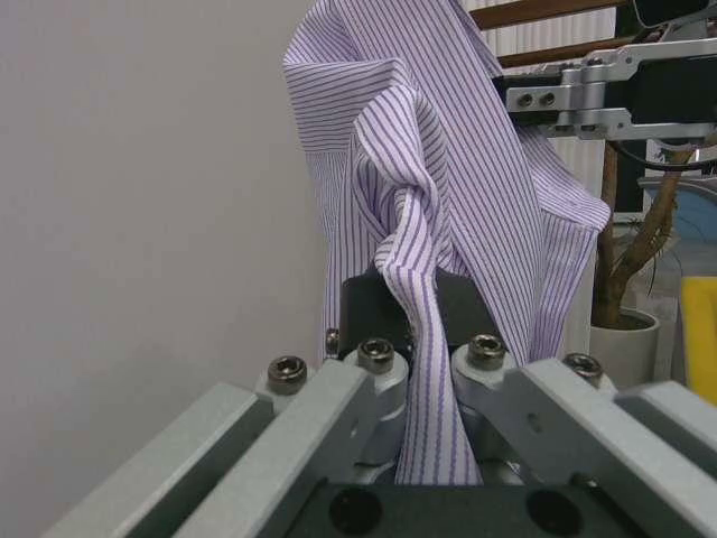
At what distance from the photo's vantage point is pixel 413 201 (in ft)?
0.524

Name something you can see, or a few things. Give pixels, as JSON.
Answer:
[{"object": "potted plant", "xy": [629, 258]}]
